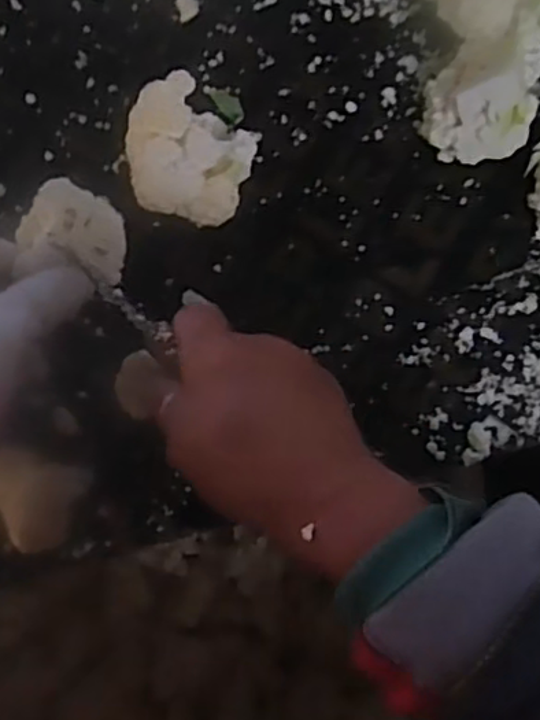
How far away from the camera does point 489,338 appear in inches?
16.73

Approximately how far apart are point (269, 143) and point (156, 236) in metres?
0.08

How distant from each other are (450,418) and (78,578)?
0.29 m

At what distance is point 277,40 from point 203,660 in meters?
0.40

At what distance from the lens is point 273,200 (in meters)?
0.43

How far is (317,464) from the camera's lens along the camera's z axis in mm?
303

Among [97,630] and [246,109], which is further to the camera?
[97,630]

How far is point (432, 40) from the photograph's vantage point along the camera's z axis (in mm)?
441

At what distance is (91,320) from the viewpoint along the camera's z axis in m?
0.41

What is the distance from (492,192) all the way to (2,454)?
29.3 centimetres

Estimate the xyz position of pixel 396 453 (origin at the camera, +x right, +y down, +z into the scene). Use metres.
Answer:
(0.069, 0.050, 0.417)

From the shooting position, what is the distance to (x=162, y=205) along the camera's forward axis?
1.281 feet

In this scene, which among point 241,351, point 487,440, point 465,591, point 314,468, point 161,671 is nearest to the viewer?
point 465,591

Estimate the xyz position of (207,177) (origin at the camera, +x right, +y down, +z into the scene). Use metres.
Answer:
(-0.030, -0.089, 0.386)

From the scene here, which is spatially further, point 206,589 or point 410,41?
point 206,589

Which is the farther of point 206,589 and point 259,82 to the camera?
point 206,589

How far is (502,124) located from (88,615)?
1.345ft

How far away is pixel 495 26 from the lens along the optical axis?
0.40 meters

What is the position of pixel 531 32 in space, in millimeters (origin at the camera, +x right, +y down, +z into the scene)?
(137, -172, 407)

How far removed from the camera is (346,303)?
1.386ft

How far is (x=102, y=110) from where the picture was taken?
16.75 inches

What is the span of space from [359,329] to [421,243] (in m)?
0.06

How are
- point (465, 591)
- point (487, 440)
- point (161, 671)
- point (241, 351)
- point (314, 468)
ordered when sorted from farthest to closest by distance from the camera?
point (161, 671), point (487, 440), point (241, 351), point (314, 468), point (465, 591)
